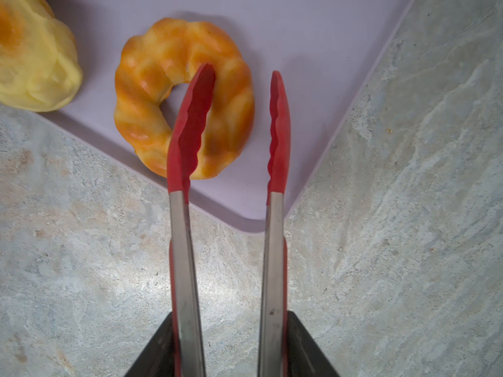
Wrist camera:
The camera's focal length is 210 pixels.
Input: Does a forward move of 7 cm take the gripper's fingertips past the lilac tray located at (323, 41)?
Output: Nope.
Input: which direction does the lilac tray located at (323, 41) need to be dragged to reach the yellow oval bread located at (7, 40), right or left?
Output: left
